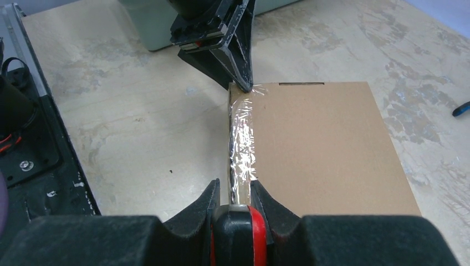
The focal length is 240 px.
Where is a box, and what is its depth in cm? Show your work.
Position in the image: (312, 145)
Edges: (230, 149), (394, 148)
Apparent span = sqrt((394 - 230)^2 + (149 - 148)^2) = 164 px
Real span ≈ 18.2 cm
Depth = focal length * real span / apparent span = 240 * 18.2 / 164 = 26.6 cm
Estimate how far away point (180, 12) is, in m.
0.239
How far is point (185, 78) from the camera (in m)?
0.391
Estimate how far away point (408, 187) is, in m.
0.244
